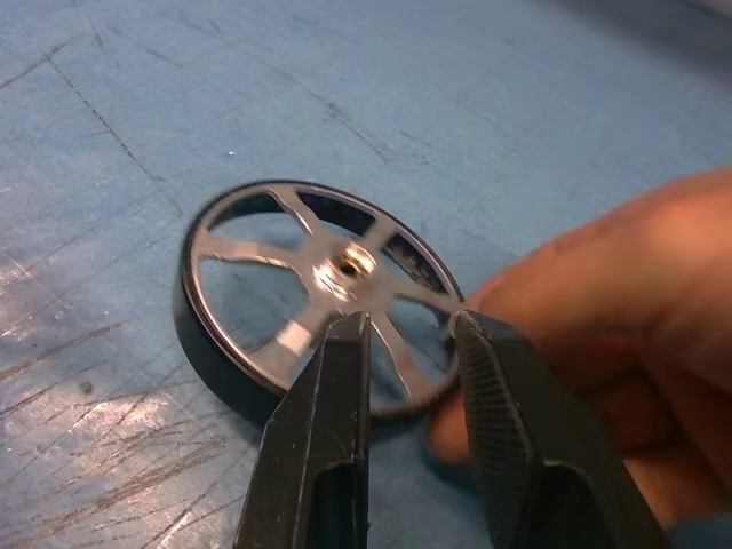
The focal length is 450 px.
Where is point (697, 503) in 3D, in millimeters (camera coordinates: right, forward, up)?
(75, 99, -51)

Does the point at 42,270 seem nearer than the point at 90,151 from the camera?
Yes

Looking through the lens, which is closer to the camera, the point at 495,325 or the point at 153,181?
the point at 495,325

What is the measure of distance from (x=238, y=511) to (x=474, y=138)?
19.1cm

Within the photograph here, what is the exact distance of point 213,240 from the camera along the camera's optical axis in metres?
0.119

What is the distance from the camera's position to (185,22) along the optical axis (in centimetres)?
23.6

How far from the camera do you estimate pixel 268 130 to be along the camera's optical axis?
0.199 meters

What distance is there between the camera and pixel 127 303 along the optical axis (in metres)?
0.138

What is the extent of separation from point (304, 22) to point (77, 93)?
13.3 centimetres

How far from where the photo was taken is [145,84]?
201mm

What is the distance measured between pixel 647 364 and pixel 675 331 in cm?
2.9

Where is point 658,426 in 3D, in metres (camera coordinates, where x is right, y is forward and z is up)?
(0.070, 0.104, -0.035)

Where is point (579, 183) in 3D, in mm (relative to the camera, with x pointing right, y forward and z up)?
(108, 219, 45)

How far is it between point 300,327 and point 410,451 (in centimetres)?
4.8

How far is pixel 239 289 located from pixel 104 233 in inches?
1.99

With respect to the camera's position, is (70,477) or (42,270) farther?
(42,270)

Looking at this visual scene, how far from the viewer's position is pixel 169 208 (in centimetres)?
16.3

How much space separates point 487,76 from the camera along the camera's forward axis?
10.40 inches

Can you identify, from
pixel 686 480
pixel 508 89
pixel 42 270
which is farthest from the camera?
pixel 508 89

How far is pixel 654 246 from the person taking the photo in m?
0.076

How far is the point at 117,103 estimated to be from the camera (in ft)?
0.626

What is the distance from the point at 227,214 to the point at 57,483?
78 mm

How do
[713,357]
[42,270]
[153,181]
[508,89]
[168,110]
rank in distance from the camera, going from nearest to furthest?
[713,357] → [42,270] → [153,181] → [168,110] → [508,89]
